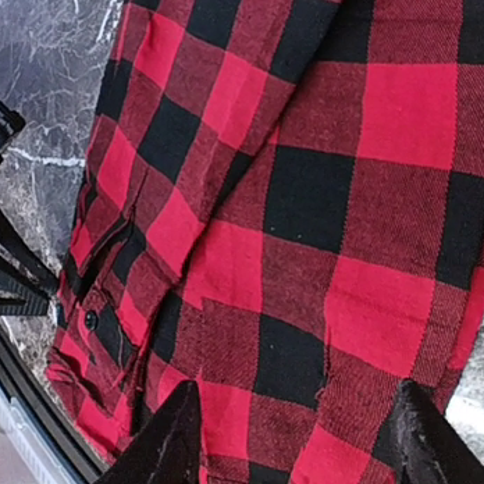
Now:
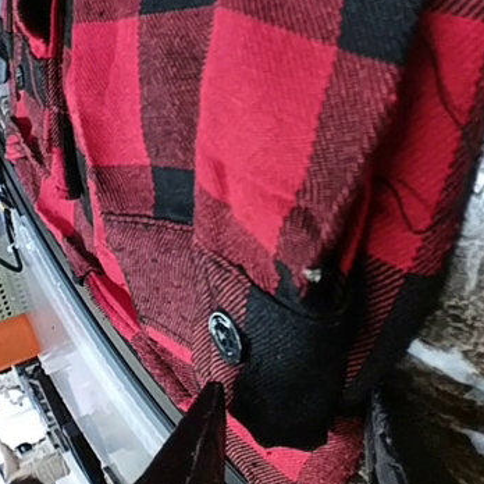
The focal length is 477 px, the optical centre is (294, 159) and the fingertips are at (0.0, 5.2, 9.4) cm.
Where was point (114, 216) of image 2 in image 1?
[219, 480]
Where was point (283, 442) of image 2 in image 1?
out of view
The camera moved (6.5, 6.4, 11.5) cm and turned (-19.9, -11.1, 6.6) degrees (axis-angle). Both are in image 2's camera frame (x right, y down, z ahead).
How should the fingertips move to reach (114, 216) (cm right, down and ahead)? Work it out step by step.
In image 1: (219, 480)
Lens distortion: significant, but it mostly cancels in the depth
With the camera's turn undone = (219, 480) rotated by (19.9, 11.1, -6.6) degrees = (340, 278)
Disparity in x = 340 - 114 = 226 px
Pixels from centre = 340 - 294 = 46 px
Depth = (focal length × move right - pixels from centre × move ahead) / disparity = (477 × 6.5 - 46 × 11.5) / 226 = (3100.5 - 529) / 226 = 2571.5 / 226 = 11.4 cm
Right of the camera ≈ -4.5 cm
Down from the camera ≈ 1.4 cm
From the fingertips = (right, down, depth) - fingertips = (-4.5, 1.4, 11.4) - (0.0, 5.2, 9.4) = (-4.5, -3.8, 2.0) cm
Is that point where the fingertips would close? no
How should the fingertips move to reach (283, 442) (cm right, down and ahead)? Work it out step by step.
In image 1: out of view, so can't triangulate
Depth ≈ 9.0 cm
Right of the camera ≈ -0.2 cm
Down from the camera ≈ 6.1 cm
From the fingertips = (right, down, depth) - fingertips = (-0.2, 6.1, 9.0) - (0.0, 5.2, 9.4) = (-0.2, 0.9, -0.4) cm
Is that point where the fingertips would close? yes
